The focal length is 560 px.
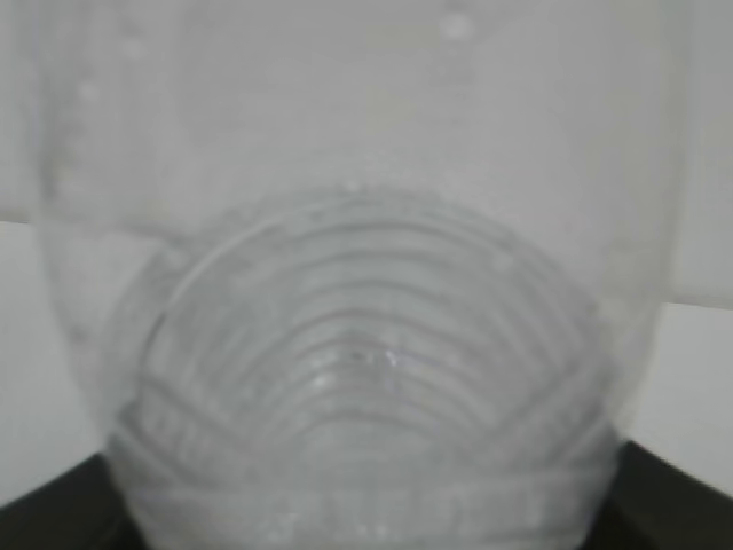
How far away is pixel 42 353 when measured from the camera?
1.037ft

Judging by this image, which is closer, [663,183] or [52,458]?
[52,458]

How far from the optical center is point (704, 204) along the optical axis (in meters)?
0.39

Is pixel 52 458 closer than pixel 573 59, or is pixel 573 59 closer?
pixel 52 458

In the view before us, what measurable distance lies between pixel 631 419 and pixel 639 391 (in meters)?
0.03

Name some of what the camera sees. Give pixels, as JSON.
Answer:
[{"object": "clear ribbed plastic bottle", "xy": [367, 345]}]

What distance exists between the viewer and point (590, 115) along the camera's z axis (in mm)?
368

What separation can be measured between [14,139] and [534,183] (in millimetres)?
368

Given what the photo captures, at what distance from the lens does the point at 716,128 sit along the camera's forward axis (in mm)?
364

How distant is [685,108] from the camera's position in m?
0.36

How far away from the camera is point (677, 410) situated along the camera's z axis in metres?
0.32

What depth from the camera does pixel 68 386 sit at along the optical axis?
0.977 ft

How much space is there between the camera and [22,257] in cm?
38.9

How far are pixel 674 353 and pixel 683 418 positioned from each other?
0.06m

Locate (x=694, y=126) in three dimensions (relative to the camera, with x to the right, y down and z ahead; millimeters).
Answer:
(210, -83, 366)

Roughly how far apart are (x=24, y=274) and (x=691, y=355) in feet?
1.43

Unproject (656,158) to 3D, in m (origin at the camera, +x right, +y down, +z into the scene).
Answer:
(0.191, -0.064, 0.377)
